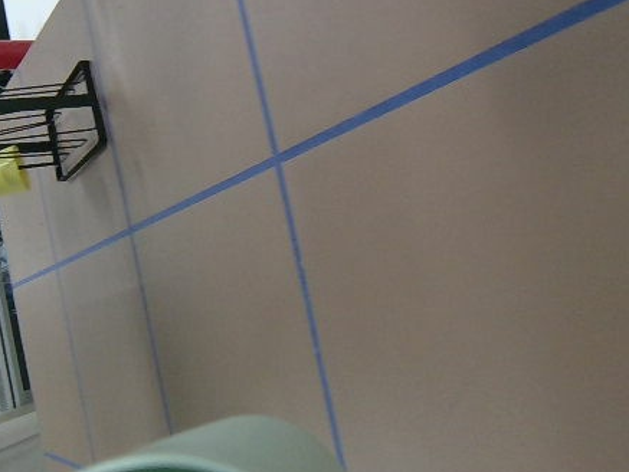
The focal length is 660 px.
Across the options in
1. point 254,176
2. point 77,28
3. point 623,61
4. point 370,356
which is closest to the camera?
point 623,61

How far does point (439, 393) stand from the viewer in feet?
1.700

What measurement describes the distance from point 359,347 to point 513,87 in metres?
0.270

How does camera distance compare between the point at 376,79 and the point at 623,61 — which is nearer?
the point at 623,61

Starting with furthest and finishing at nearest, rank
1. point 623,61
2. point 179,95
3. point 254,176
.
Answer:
point 179,95 → point 254,176 → point 623,61

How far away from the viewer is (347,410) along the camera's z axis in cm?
61.7

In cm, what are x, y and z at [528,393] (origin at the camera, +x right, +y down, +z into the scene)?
(14.3, 10.5, 45.2)

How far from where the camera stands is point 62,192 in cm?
117.7

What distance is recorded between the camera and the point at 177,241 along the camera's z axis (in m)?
0.841

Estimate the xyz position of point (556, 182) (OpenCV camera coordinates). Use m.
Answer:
(0.148, -0.033, 0.406)

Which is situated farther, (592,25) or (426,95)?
(426,95)

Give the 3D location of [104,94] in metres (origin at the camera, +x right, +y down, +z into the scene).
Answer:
(-0.305, -0.206, 0.951)

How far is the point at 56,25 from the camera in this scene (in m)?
1.064

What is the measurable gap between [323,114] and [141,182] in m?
0.407

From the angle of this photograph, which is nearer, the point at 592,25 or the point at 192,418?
the point at 592,25

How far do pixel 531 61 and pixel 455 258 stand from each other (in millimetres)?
149

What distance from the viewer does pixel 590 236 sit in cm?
39.5

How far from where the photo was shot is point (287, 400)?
0.695m

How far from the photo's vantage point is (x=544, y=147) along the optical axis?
1.337 ft

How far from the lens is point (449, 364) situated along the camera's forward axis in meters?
0.504

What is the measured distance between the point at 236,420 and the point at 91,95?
0.901 meters

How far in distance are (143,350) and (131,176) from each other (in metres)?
0.263

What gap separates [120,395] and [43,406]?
0.535m
